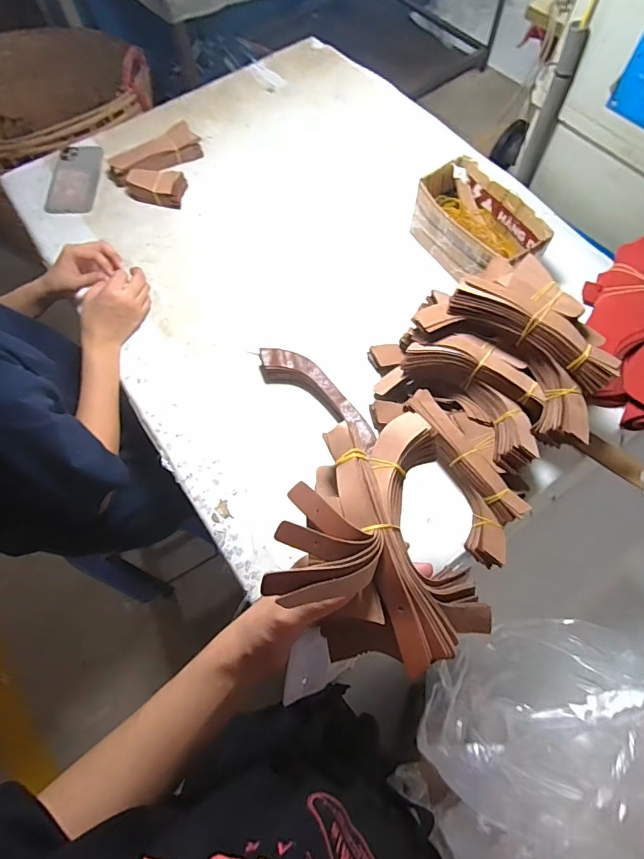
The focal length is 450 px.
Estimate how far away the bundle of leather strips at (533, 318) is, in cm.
50.1
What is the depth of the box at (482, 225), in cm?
68.7
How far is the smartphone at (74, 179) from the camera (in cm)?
83.2
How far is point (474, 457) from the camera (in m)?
0.548
